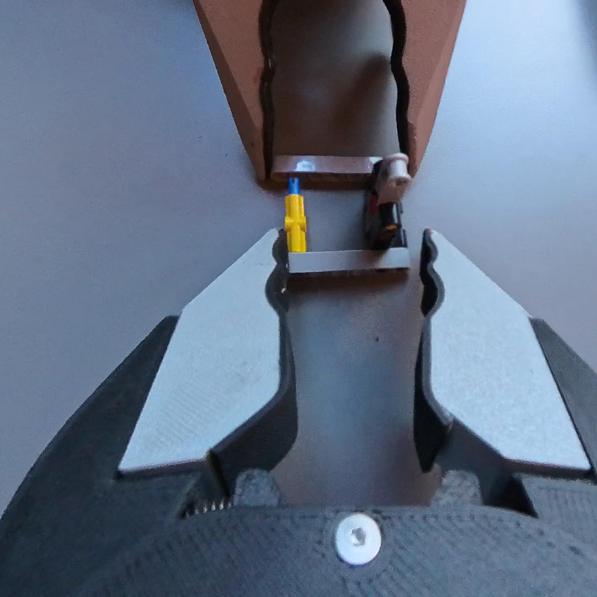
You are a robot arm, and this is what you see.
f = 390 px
Question: I need the actual distance from the point at (366,428) to the point at (60,363), not the on-screen one.
Answer: about 11.6 cm

Question: Work out how far the point at (452,414) is from the camera's viewpoint.
Answer: about 6.8 cm

Question: Is the point at (457,504) nearer the camera than the point at (560,71), or is it the reverse?
Answer: the point at (457,504)

